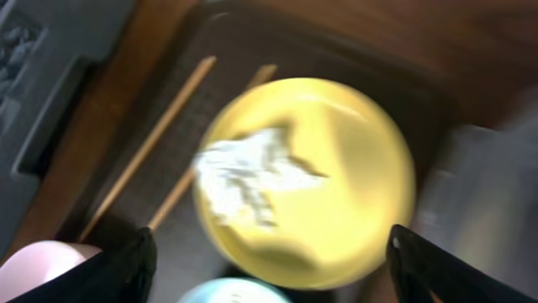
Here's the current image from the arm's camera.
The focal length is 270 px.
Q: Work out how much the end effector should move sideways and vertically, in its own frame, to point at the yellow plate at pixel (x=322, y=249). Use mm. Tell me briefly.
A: The gripper should go 49 mm right and 110 mm down.
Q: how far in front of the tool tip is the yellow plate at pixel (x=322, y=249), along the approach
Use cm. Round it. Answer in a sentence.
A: Along the tool axis, the yellow plate at pixel (x=322, y=249) sits beyond the tool tip by 11 cm.
